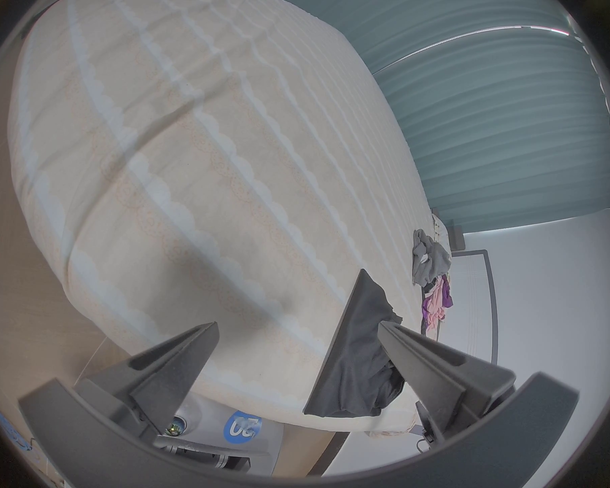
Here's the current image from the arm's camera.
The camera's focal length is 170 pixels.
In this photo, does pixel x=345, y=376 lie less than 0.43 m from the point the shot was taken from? Yes.
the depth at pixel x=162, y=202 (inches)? The camera is 4.0 in from pixel x=162, y=202.
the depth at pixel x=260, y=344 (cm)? About 14.6 cm from the camera.
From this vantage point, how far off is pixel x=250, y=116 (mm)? Estimated at 162 mm.
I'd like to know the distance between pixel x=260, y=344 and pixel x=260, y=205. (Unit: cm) It comes to 13.2 cm.
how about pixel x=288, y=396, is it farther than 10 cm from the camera Yes.
